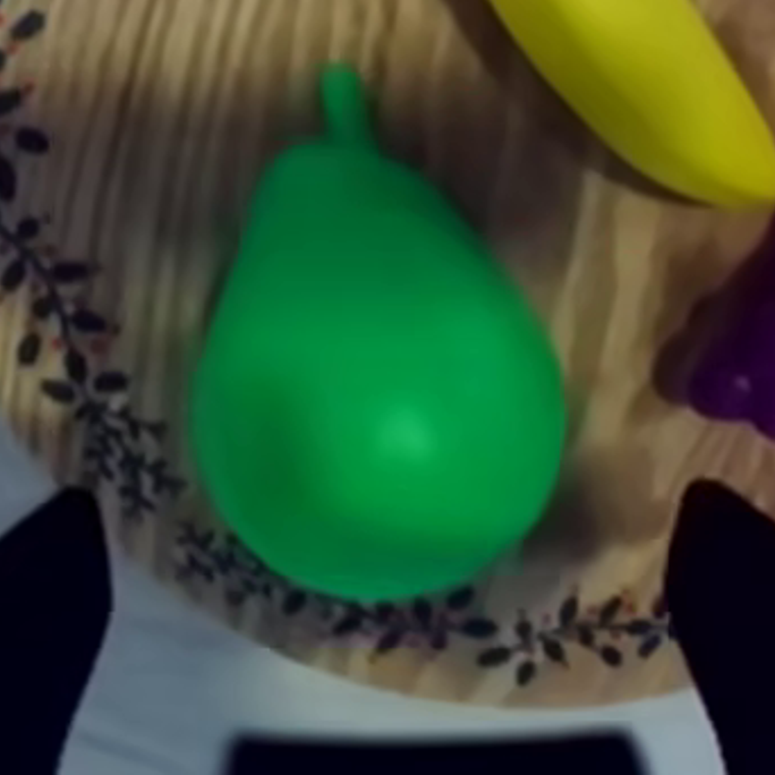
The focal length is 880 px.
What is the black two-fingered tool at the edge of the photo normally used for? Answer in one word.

Gripping

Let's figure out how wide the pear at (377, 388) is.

About 66 mm.

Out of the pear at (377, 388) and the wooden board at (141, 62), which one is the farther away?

The wooden board.

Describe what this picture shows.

A green toy pear lies on a round wooden board with a leafy border, near a yellow banana and a purple object, with black gripper fingers at the bottom corners.

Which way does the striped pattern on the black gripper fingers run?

The gripper fingers are plain, not striped.

